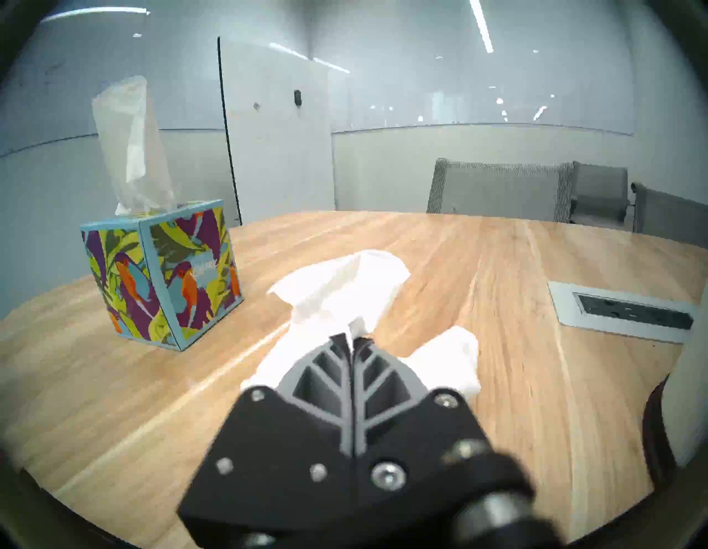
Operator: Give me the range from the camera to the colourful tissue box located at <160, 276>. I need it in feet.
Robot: 0.7 ft
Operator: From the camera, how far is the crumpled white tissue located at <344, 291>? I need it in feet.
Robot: 0.5 ft
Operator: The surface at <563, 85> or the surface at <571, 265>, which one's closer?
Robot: The surface at <571, 265>
